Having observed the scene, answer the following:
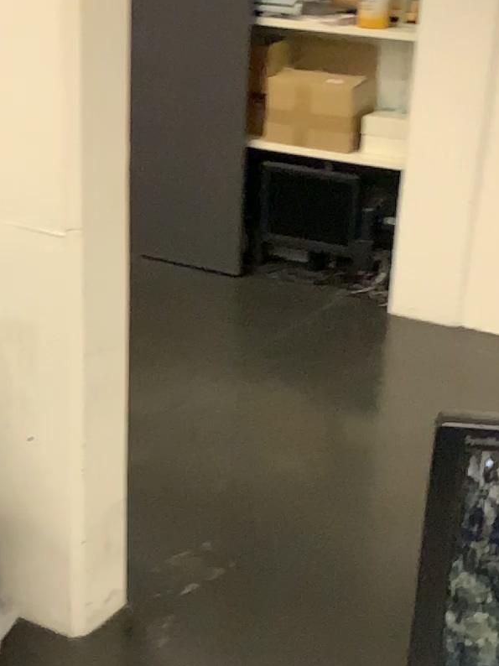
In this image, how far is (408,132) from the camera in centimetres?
425

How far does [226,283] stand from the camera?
469 centimetres

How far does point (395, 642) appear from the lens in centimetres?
262

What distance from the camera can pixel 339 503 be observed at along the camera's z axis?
124 inches

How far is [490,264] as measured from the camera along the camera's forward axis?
423 cm

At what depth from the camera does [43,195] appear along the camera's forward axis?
2308 mm

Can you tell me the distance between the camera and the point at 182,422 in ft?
11.6

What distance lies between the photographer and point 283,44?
454 centimetres

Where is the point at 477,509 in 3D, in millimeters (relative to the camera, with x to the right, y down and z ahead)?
(134, 104, 788)

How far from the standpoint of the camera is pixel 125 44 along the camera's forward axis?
14.4ft
